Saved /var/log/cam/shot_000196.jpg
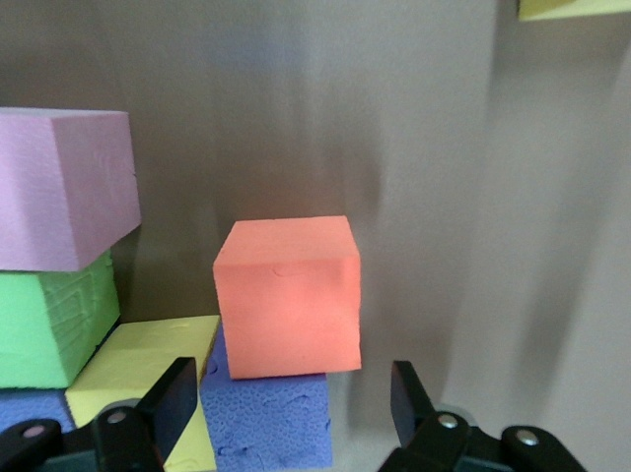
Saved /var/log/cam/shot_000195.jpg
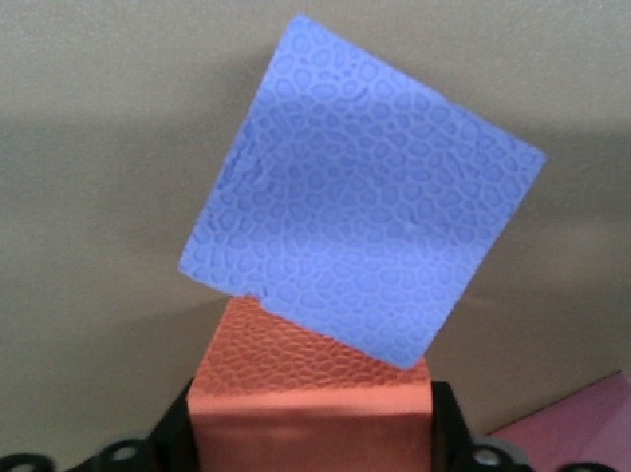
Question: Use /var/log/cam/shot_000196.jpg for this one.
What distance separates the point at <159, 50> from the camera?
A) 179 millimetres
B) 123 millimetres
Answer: A

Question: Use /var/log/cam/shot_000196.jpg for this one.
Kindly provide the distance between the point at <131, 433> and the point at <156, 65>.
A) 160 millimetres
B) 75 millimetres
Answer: A

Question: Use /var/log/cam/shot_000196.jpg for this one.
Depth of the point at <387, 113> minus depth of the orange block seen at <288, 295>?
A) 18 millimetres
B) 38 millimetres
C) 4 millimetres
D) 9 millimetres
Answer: B

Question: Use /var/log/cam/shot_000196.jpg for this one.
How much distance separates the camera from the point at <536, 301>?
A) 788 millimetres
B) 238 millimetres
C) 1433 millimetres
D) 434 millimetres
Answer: B

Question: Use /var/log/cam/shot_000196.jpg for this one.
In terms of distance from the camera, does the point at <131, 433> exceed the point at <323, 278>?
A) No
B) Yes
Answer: A

